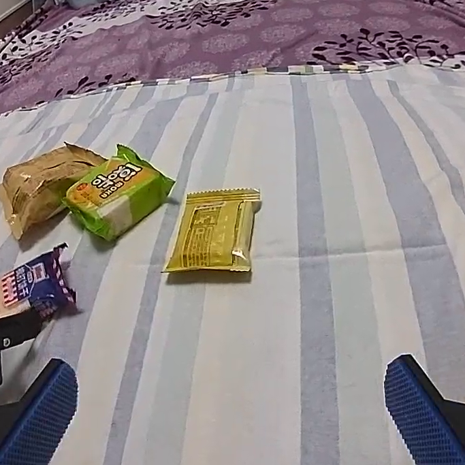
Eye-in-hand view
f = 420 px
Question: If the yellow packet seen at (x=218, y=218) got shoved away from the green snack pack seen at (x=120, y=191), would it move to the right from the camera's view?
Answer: Yes.

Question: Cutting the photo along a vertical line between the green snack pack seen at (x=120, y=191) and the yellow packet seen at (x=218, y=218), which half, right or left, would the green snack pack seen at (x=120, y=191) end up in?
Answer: Left.

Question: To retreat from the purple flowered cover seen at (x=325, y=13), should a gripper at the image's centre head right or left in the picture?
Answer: Left.

